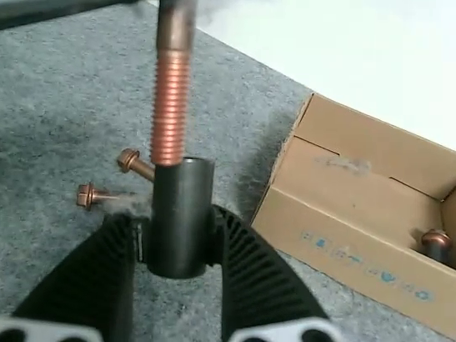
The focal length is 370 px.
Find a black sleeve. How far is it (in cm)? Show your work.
Position in the image: (182, 218)
Edges: (175, 279), (180, 164)
Size in the image = sqrt((180 - 175)^2 + (279 - 164)^2) = 115 px
True size: about 3.2 cm
Depth = focal length * true size / size in the image = 370 * 3.2 / 115 = 10.3 cm
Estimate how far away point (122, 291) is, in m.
0.088
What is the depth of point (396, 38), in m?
0.409
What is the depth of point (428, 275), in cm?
22.7
